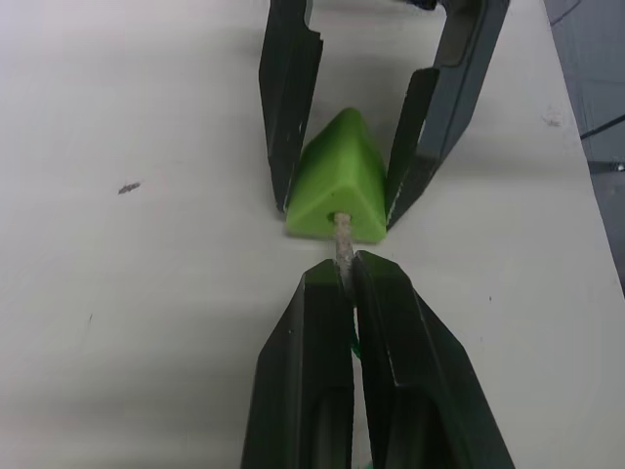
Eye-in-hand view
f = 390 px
- How far is the light green block at pixel column 336, row 180 beyond pixel column 469, row 373 as seen from the camera in cm? Round it. Return JSON.
- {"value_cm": 5}
- How far is pixel column 578, row 145 beyond pixel column 474, row 63 as seen from the camera in cm? Round it. Return JSON.
- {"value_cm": 5}
- Depth estimate for pixel column 444, row 120, please. Measure in cm. Round it. Return JSON.
- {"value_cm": 10}
- How far are pixel column 469, row 373 and the light green block at pixel column 336, row 180 from each other in cm? Round it. Return JSON.
- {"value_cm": 7}
- camera to pixel column 548, row 37 distance pls
Measure in cm. Round it. Return JSON.
- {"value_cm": 17}
- depth of pixel column 274, row 257
Measure in cm. Round it. Return JSON.
- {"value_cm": 13}
